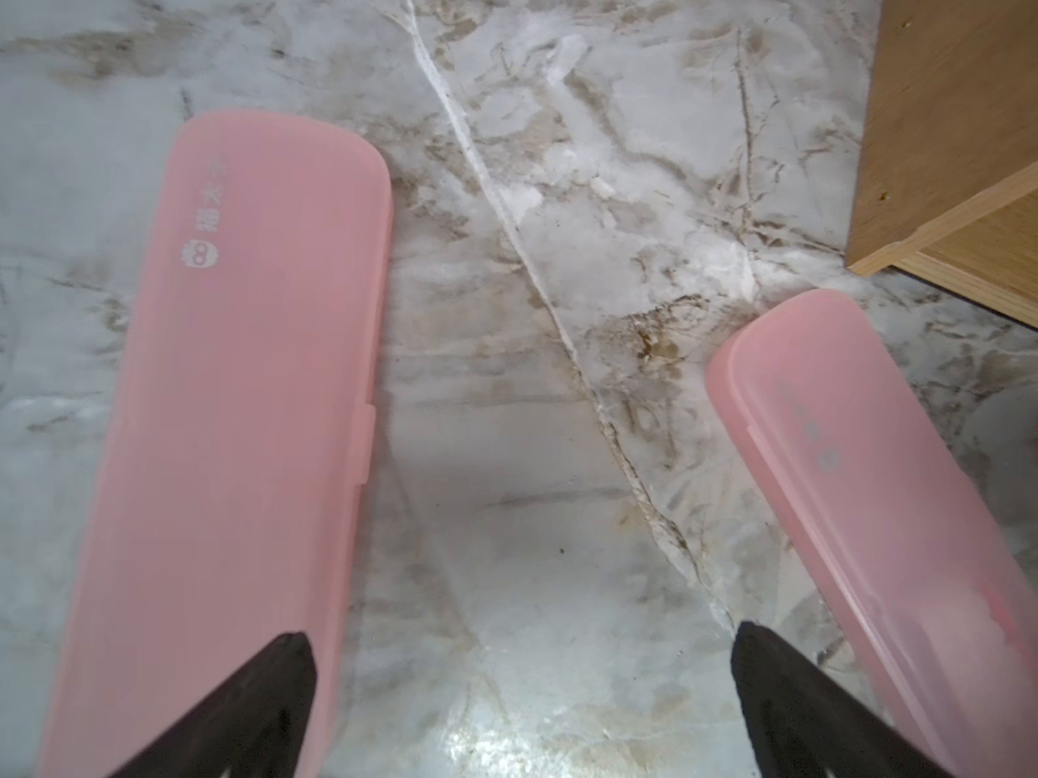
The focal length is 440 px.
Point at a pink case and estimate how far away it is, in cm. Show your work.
Location: (888, 522)
Opposite edges: (828, 606), (989, 513)
Apparent size = √((989 - 828)² + (606 - 513)²) = 186 px
Actual size ≈ 7.5 cm
Depth = focal length × actual size / apparent size = 440 × 7.5 / 186 = 17.7 cm
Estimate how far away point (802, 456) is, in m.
0.169
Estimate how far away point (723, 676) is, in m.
0.168
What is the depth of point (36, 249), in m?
0.152
